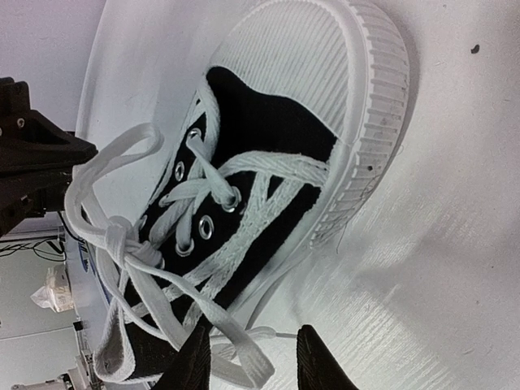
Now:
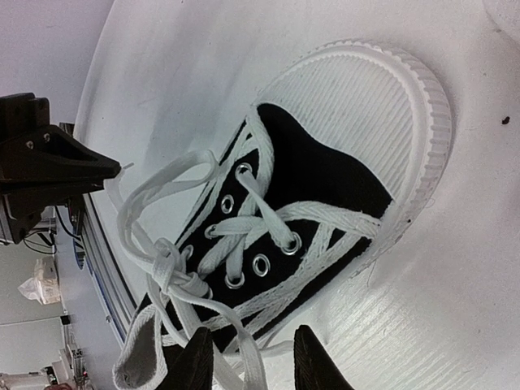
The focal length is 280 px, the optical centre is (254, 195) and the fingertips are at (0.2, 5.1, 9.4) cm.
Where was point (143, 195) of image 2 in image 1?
[91, 172]
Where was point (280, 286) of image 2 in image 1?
[224, 248]
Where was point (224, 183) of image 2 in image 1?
[178, 151]
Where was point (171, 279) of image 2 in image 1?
[125, 248]
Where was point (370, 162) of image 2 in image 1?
[303, 98]
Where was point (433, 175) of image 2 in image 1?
[389, 109]
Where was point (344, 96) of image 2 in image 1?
[276, 39]
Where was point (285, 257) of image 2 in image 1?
[227, 216]
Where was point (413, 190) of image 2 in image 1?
[360, 125]
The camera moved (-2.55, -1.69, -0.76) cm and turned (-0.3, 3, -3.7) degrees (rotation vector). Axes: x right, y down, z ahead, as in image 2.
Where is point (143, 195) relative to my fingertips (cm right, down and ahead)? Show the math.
Same point in image 1: (91, 172)
Lens distortion: too large to triangulate
Depth by eye ≈ 12.2 cm
Right of the camera ≈ -5.1 cm
Down from the camera ≈ 0.0 cm
Offset = (right, down, depth) − fingertips = (-5.1, 0.0, 12.2) − (0.2, 5.1, 9.4) = (-5.3, -5.1, 2.8) cm
Between the fingers? no
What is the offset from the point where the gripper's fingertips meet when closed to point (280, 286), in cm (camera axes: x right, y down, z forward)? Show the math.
Same point in image 1: (224, 248)
Lens distortion: small
Without the rotation = (224, 248) rotated by (0.3, -3, 3.7) degrees = (206, 244)
Shift in x = 206 − 280 = -74 px
Pixels from centre = 206 − 254 = -48 px
Depth = (focal length × move right − pixels from centre × move ahead) ÷ shift = (280 × (-2.55) − (-48) × (-0.76)) ÷ (-74) = (-714 − 36.48) ÷ (-74) = -750.48 ÷ (-74) = 10.1 cm
Right of the camera = (x − centre x) × depth ÷ focal length = (280 − 254) × 10.1 ÷ 280 = 0.9 cm
Down from the camera = (y − centre y) × depth ÷ focal length = (286 − 195) × 10.1 ÷ 280 = 3.3 cm
Offset = (right, down, depth) − fingertips = (0.9, 3.3, 10.1) − (0.2, 5.1, 9.4) = (0.7, -1.8, 0.7) cm
Between the fingers? maybe
